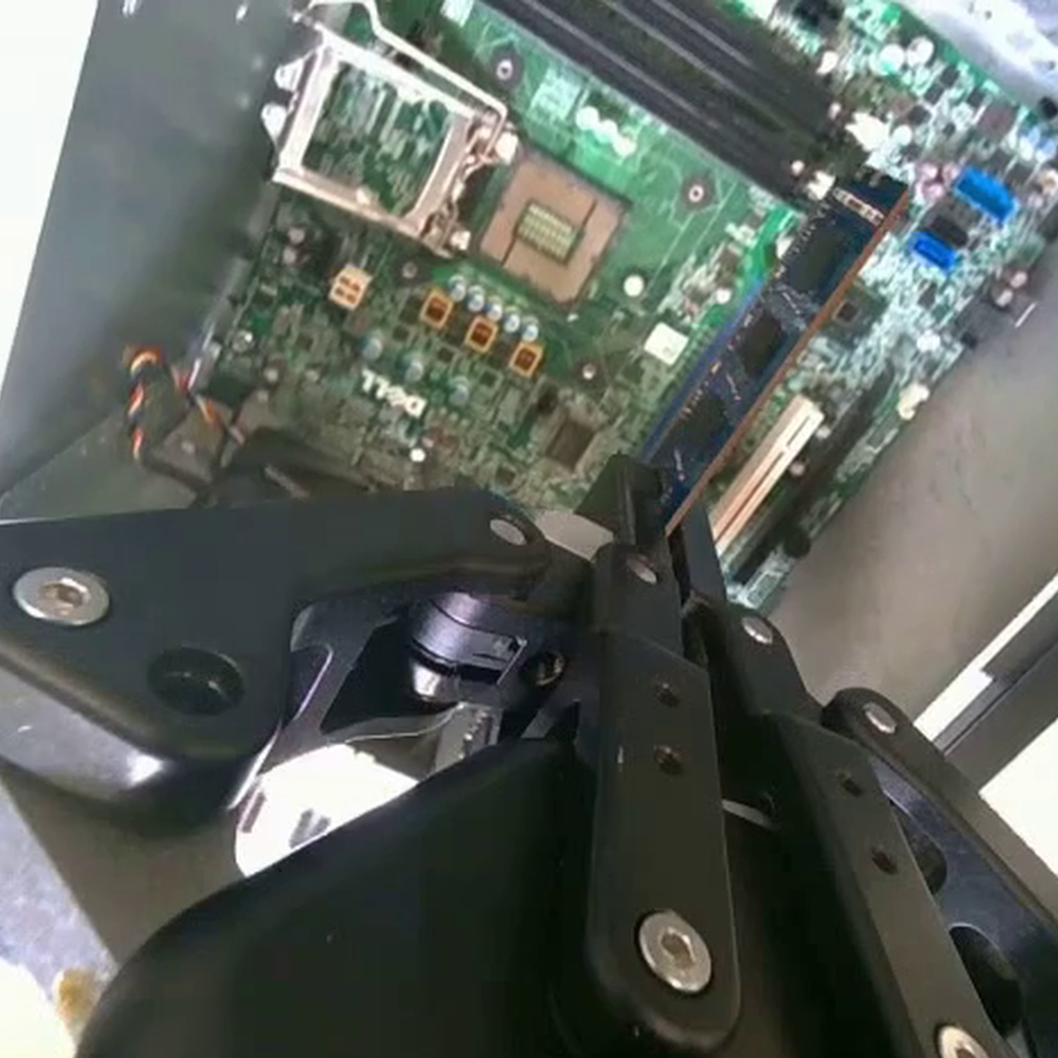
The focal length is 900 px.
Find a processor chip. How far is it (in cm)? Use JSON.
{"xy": [550, 232], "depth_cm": 31.8}
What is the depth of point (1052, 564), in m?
0.258
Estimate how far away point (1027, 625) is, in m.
0.222
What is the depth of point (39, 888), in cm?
6.3
